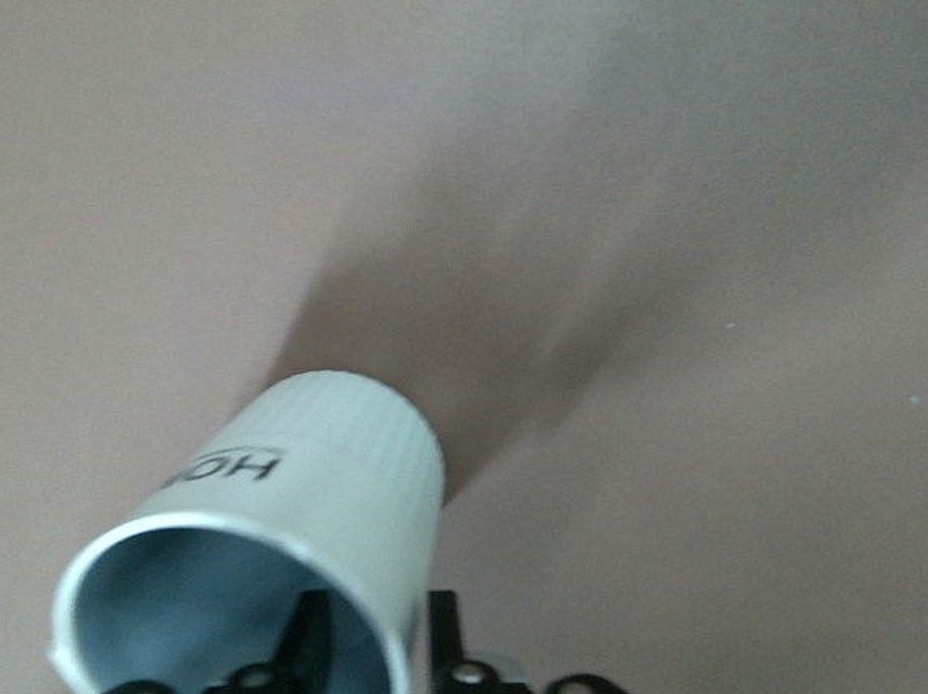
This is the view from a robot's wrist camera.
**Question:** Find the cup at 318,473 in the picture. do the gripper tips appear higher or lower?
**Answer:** lower

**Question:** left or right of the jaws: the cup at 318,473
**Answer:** left

